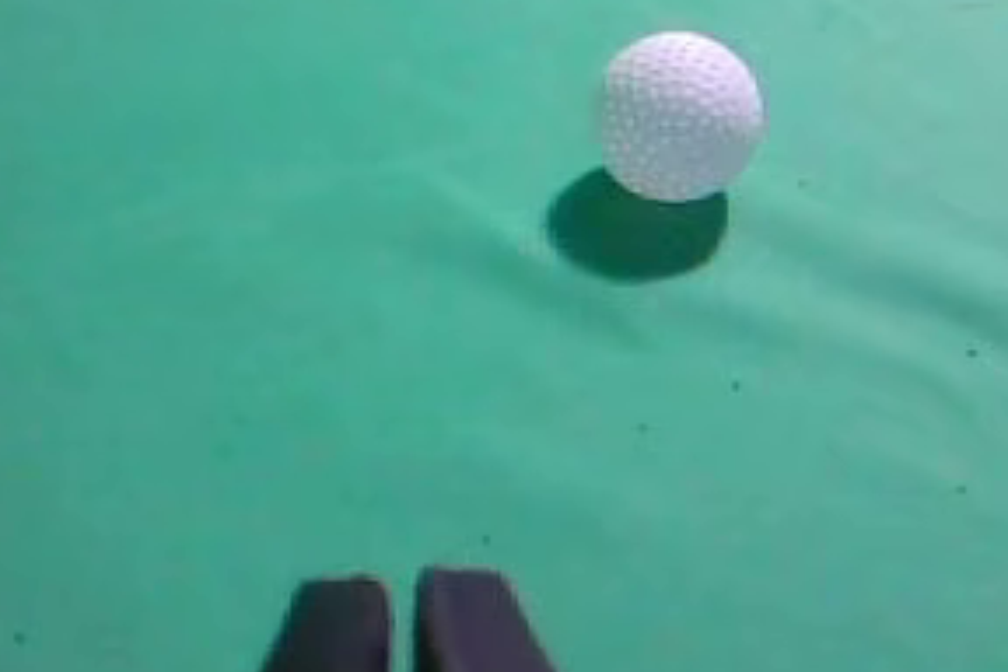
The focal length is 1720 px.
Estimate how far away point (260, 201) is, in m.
0.423
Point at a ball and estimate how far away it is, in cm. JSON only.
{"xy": [684, 110], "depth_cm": 39.4}
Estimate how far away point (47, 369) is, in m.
0.378
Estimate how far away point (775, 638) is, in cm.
32.1
